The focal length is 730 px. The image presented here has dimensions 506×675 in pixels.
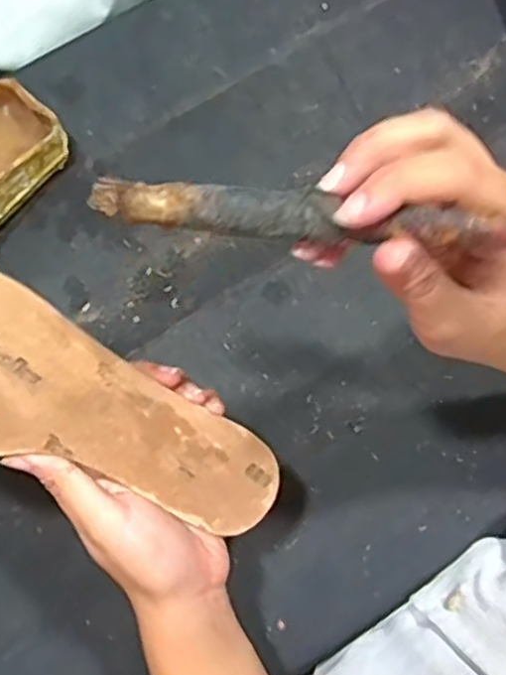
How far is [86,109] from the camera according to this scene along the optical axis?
0.541 m

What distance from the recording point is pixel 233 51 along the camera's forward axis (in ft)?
1.803

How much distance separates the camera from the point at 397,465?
466 mm

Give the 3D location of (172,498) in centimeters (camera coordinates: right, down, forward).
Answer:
(-3.8, 7.6, 34.2)

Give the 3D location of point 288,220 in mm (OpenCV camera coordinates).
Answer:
(12, -39, 243)

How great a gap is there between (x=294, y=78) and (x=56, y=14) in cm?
25.5

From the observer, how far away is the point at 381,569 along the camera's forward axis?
445 millimetres

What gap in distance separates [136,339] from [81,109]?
0.595 feet

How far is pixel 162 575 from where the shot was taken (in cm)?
32.1

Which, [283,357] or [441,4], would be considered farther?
[441,4]

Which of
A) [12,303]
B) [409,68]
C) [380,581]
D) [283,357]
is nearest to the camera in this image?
[12,303]

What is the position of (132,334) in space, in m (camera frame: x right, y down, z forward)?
(-0.086, -0.002, 0.517)

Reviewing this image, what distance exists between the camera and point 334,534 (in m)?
0.454

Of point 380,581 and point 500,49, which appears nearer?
point 380,581

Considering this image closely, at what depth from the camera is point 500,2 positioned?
1.935ft

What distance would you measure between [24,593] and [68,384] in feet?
0.650

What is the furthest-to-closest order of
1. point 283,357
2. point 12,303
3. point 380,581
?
point 283,357 → point 380,581 → point 12,303

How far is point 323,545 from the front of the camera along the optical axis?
17.81 inches

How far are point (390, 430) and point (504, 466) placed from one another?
0.073m

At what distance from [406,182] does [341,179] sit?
0.023 metres

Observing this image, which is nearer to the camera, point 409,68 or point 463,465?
point 463,465

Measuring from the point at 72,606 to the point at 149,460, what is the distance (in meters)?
0.167

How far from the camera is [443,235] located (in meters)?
0.229
